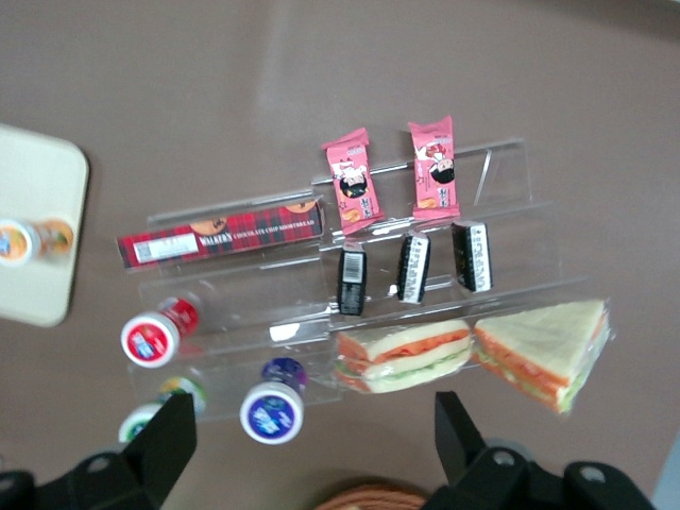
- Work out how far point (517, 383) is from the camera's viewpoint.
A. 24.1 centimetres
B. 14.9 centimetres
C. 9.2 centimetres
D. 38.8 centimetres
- D. 38.8 centimetres
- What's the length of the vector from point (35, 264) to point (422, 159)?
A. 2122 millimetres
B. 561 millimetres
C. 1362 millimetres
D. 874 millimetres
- B. 561 millimetres
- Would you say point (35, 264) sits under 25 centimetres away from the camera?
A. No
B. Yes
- A. No
